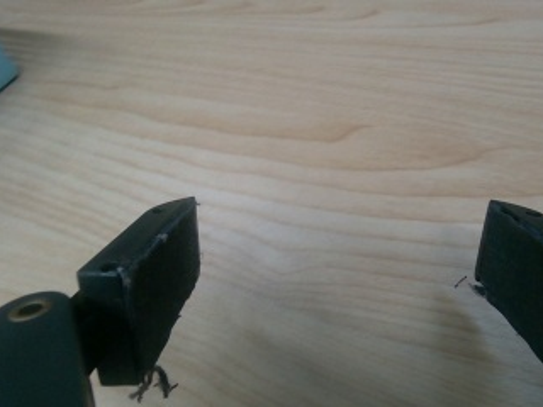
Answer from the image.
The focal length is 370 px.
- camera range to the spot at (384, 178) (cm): 14
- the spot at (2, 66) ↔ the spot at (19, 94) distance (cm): 2
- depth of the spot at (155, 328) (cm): 8
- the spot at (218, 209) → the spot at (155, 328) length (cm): 7
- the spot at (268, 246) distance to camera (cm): 13
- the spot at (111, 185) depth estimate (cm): 16
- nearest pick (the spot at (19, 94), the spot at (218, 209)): spot at (218, 209)
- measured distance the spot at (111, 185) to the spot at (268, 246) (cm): 8
